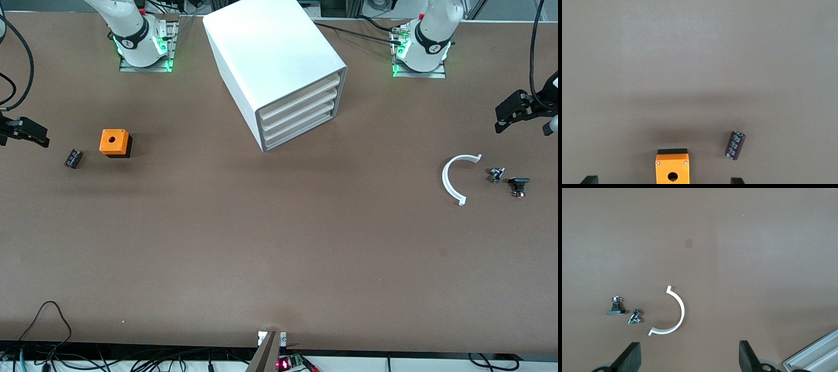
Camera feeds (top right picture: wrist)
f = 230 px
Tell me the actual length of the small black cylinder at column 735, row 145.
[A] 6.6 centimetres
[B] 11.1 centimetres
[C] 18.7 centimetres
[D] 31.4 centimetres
[A] 6.6 centimetres
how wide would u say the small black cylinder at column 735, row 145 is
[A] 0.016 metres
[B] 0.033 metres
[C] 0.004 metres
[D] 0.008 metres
[B] 0.033 metres
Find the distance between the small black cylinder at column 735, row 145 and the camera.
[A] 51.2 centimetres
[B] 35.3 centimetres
[A] 51.2 centimetres
